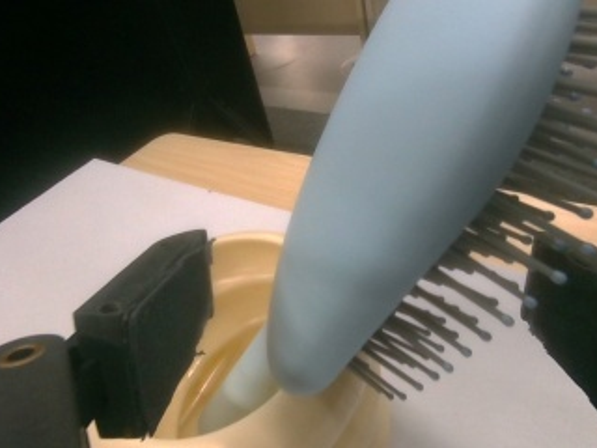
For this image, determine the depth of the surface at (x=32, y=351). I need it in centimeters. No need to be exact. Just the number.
6

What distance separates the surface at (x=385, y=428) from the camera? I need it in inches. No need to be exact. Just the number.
7

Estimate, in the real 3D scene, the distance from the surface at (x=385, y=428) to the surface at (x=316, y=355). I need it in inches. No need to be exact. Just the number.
5

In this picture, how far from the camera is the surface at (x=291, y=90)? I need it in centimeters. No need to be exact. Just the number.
212

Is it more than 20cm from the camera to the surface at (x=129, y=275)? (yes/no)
No

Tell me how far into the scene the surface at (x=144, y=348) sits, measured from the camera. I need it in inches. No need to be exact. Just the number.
3

